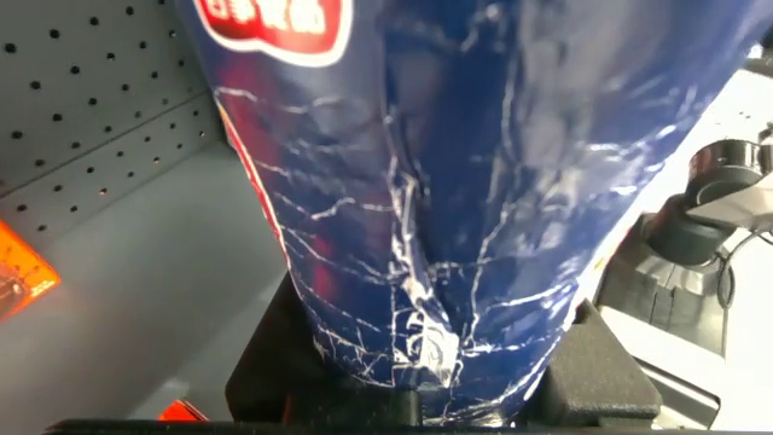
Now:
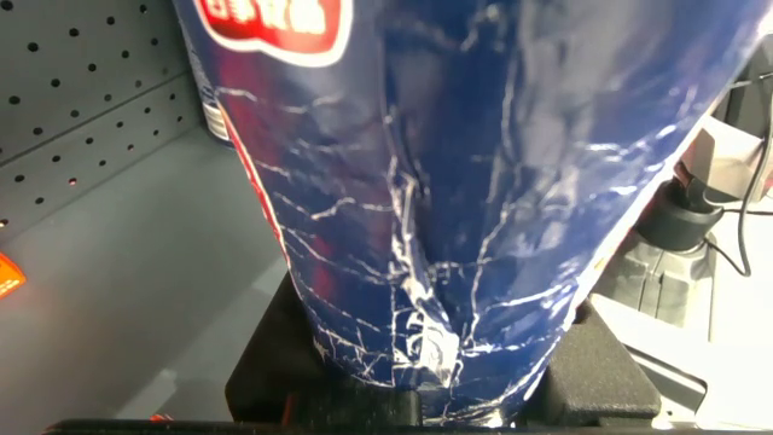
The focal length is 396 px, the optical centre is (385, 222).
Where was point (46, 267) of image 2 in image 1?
[78, 270]
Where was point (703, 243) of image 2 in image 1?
[715, 257]
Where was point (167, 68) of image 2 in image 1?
[191, 87]
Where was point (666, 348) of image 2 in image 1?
[677, 362]
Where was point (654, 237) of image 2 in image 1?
[665, 250]
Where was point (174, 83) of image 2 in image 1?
[197, 101]
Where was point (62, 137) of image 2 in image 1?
[96, 150]
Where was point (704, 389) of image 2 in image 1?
[717, 405]
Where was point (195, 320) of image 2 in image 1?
[212, 323]
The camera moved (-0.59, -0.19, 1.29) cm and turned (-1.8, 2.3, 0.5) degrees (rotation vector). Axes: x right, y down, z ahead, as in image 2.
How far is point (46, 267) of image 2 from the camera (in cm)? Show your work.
In image 1: (78, 270)
Lens distortion: small
Corrected for the turn = (78, 270) rotated by (1.8, -2.3, -0.5) degrees = (53, 262)
Disparity in x = 53 − 46 = 7 px, too small to triangulate
Depth ≈ 25.4 cm
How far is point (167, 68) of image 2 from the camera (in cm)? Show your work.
In image 1: (191, 87)
Lens distortion: small
Corrected for the turn = (191, 87) rotated by (1.8, -2.3, -0.5) degrees = (167, 72)
Disparity in y = 72 − 68 = 4 px, too small to triangulate
Depth ≈ 30.8 cm
